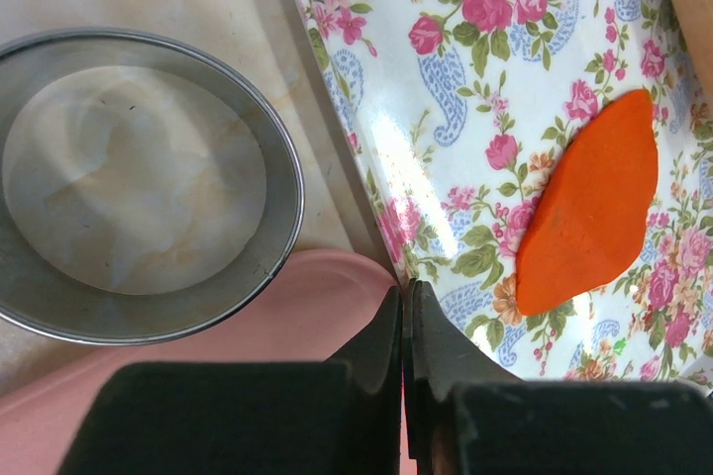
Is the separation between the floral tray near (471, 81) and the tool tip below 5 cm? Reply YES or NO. NO.
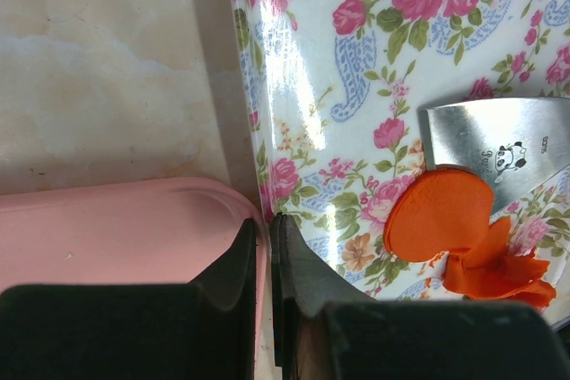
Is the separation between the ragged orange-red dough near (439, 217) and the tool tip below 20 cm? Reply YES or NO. YES.
